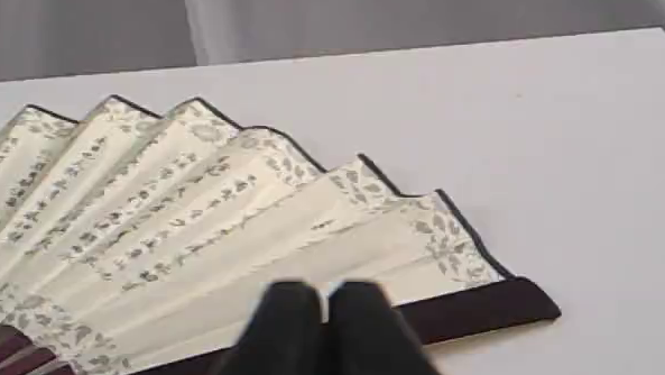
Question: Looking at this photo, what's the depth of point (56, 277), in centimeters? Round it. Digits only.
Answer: 46

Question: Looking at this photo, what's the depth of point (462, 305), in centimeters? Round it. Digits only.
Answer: 44

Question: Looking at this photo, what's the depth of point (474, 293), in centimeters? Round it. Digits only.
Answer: 44

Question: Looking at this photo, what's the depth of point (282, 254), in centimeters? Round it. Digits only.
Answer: 48

